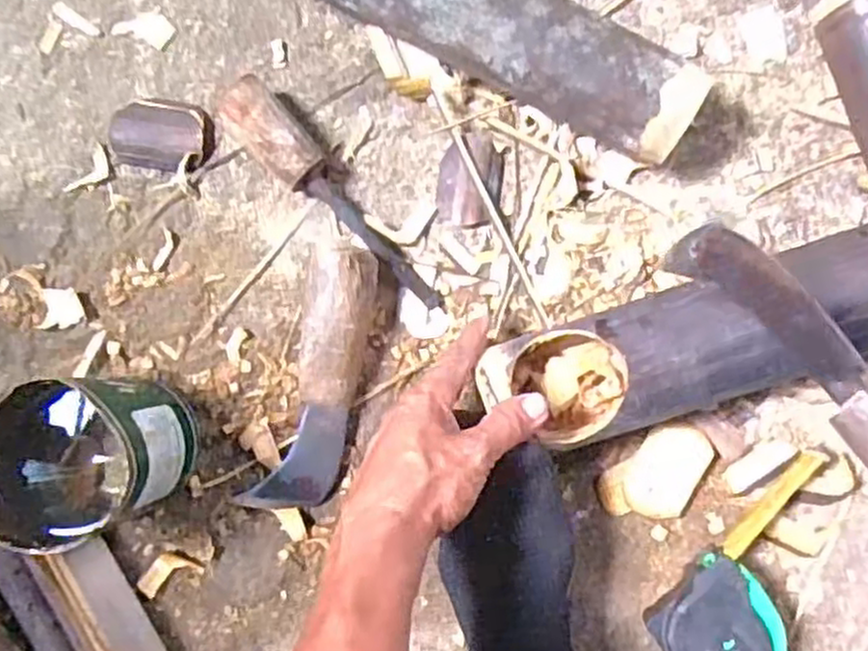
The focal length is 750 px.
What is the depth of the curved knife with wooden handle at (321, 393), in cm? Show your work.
Endpoints: (364, 249), (280, 509)
Actual span: about 19.3 cm
Span in the image = sqrt((364 - 280)^2 + (509 - 249)^2) = 273 px
Distance from the camera = focal length * actual span / span in the image = 750 * 19.3 / 273 = 53.0 cm
